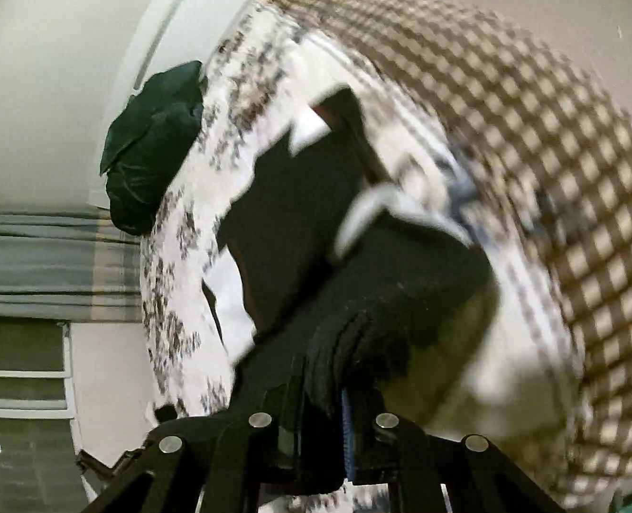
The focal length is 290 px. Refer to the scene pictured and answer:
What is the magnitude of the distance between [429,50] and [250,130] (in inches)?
20.75

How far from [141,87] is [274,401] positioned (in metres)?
2.195

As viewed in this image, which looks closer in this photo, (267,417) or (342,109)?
(267,417)

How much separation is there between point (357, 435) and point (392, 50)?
1.688ft

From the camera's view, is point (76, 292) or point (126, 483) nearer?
point (126, 483)

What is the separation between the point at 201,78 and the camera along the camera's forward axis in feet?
4.413

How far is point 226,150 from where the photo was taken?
84.2 centimetres

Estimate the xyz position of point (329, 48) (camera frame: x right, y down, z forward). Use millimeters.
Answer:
(25, -454, 509)

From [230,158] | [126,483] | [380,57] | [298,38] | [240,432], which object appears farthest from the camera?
[230,158]

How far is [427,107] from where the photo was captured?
33.2 centimetres

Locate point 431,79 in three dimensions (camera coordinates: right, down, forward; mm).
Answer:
(156, -251, 326)

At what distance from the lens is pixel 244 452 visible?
5.6 centimetres

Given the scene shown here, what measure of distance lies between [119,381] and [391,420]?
2.035 m

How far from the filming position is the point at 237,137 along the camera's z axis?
79.5 centimetres

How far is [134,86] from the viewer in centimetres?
143.2

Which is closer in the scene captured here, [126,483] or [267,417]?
[126,483]

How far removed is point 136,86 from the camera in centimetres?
144.1

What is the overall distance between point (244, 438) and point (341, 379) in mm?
38

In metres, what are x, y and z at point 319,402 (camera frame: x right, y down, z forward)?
(0.001, 0.044, 0.080)

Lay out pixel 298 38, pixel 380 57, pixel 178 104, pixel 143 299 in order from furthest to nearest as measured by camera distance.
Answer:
pixel 143 299 > pixel 178 104 > pixel 298 38 > pixel 380 57

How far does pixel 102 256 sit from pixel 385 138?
96.44 inches

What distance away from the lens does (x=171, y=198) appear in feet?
4.240

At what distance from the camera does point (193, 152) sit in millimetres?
1132
